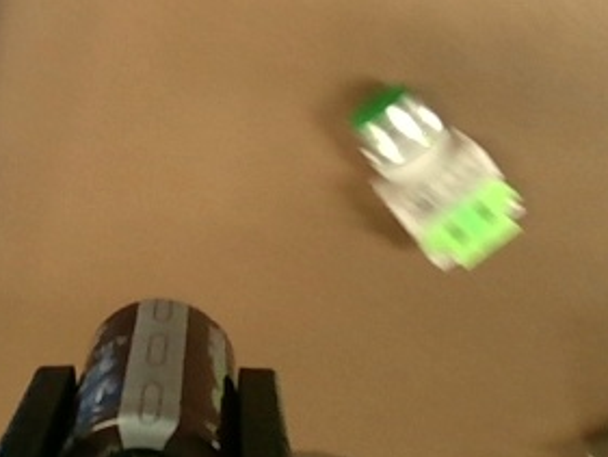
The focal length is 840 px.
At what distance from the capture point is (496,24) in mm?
305

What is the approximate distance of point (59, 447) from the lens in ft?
0.472

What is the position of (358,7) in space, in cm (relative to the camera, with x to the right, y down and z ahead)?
(1.9, -7.8, 29.6)

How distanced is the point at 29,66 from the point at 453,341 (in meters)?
0.194

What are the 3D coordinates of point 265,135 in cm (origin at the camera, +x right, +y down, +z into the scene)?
(-1.5, -3.4, 30.6)

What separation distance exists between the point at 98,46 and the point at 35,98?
1.17 inches

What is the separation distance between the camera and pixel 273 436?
140 mm

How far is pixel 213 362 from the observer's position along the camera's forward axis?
15.0 cm

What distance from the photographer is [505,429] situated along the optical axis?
363 mm

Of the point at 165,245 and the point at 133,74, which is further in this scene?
the point at 165,245

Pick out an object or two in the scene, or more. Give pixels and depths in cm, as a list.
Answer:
- capacitor [143, 412]: 12.8 cm

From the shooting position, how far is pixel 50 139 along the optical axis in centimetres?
29.5

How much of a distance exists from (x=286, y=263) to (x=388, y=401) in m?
0.073

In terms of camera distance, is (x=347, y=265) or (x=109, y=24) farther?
(x=347, y=265)

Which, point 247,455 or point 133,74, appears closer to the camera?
point 247,455

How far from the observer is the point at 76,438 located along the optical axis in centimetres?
12.8

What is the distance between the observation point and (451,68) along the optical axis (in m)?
0.308
